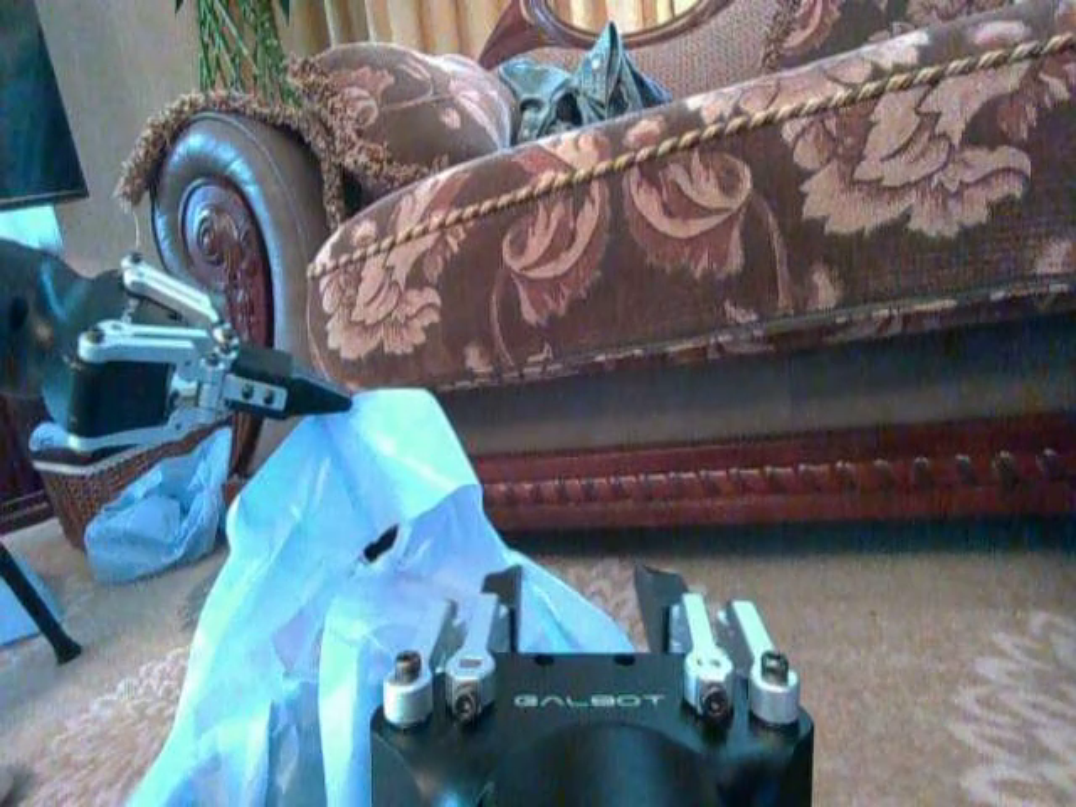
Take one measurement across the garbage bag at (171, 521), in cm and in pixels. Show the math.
Real span ≈ 20.5 cm
Opposite edges: (146, 474), (193, 560)
Span in pixels = √((193 − 146)² + (560 − 474)²) = 98 px
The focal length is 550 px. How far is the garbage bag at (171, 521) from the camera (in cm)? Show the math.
Depth = focal length × real span ÷ span in pixels = 550 × 20.5 ÷ 98 = 115.1 cm
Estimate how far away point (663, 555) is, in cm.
82.3
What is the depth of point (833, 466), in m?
0.657
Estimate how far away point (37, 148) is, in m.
1.759
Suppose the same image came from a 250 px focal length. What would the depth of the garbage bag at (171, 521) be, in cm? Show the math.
Depth = focal length × real span ÷ span in pixels = 250 × 20.5 ÷ 98 = 52.3 cm
